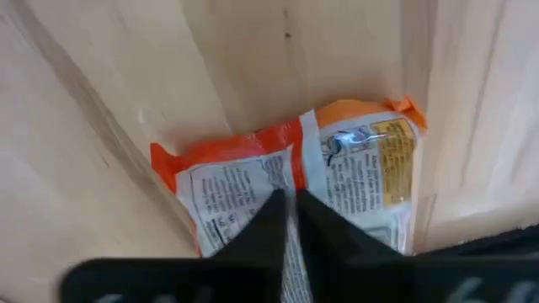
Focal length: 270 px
1. Should the TCP slide left or right to align with the orange Maruchan noodle packet seen at x=338, y=168?
Going by the photo, right.
2. To get the orange Maruchan noodle packet seen at x=338, y=168 straight ahead of the gripper, up or down in its camera view?
Needs to go up.
